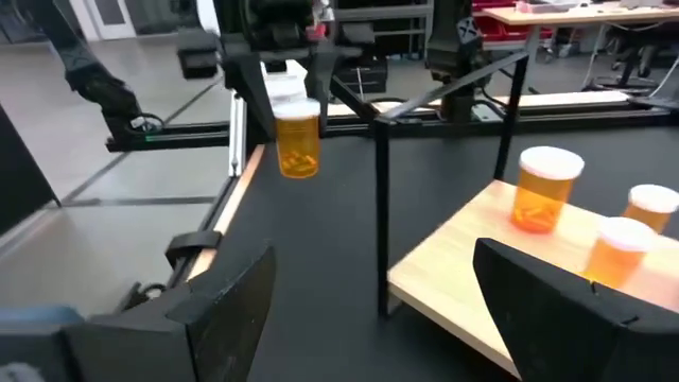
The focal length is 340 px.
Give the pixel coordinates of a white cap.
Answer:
[297, 109]

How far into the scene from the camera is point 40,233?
1977mm

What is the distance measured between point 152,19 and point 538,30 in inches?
193.64

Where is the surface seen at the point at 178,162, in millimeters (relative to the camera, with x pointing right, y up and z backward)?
(-1259, 229, -2641)

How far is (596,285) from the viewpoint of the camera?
72 mm

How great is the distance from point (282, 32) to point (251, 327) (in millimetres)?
291

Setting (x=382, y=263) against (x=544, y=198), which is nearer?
(x=382, y=263)

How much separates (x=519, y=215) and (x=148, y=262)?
5.958ft

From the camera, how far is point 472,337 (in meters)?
0.229

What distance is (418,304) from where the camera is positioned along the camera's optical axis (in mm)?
257

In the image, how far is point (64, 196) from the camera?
2322 mm

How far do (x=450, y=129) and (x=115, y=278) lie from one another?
5.614 feet

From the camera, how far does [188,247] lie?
15.26 inches

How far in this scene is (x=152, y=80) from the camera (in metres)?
3.867

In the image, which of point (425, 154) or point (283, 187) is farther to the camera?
point (425, 154)

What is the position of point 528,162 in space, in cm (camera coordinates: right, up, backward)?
(15.7, 2.5, -28.6)

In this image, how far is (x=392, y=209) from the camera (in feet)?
1.405

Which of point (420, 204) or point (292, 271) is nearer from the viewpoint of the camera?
point (292, 271)
